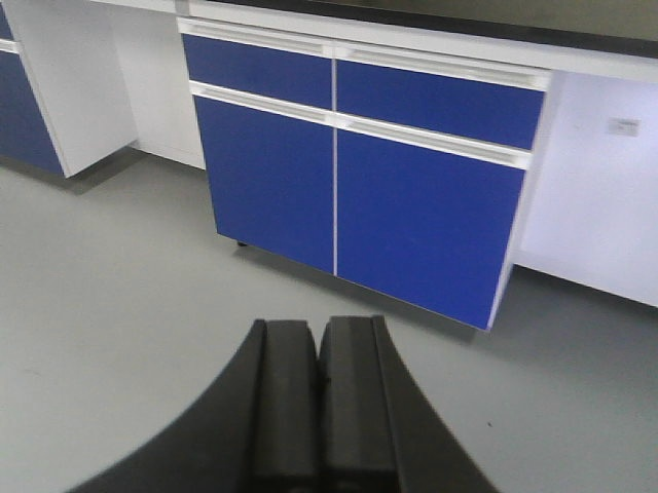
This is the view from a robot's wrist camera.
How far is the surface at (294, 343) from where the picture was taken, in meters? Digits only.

0.108

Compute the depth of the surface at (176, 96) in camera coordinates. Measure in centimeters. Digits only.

162.4

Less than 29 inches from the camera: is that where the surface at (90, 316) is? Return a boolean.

false

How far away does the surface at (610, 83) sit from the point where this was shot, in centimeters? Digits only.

105.5

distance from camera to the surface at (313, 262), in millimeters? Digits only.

1314

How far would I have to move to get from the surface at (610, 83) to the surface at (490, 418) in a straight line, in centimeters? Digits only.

73.8

